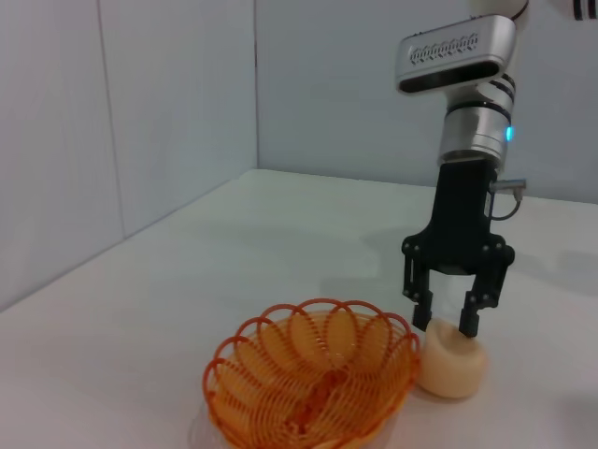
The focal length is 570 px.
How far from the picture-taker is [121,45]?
0.644 m

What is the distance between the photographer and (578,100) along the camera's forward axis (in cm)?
85.5

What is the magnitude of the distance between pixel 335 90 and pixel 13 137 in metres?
0.547

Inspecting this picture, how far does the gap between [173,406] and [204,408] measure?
0.023m

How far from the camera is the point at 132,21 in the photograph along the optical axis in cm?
65.6

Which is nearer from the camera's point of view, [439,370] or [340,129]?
[439,370]

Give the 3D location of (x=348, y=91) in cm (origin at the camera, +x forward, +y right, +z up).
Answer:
(93.4, 9.2, 22.3)

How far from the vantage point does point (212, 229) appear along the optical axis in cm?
75.0

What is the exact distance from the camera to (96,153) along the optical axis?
2.079 ft

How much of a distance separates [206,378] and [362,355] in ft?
0.444

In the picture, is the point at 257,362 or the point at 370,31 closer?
the point at 257,362

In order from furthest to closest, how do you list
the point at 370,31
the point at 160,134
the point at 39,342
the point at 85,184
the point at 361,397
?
the point at 370,31 > the point at 160,134 > the point at 85,184 > the point at 39,342 > the point at 361,397

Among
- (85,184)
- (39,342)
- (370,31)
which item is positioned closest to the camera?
(39,342)

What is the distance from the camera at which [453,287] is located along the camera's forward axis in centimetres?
61.1

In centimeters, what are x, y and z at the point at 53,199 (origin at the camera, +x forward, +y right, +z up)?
(58.4, -24.3, 2.8)

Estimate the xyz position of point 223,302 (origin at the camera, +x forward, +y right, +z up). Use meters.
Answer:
(0.566, -0.069, -0.075)

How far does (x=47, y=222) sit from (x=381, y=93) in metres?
0.558

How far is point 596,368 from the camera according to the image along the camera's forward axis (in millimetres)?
481

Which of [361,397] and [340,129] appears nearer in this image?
[361,397]

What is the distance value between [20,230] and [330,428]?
0.361 meters

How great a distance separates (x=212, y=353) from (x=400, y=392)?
0.184 m

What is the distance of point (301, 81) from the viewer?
3.134 ft

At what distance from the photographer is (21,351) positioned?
1.573ft
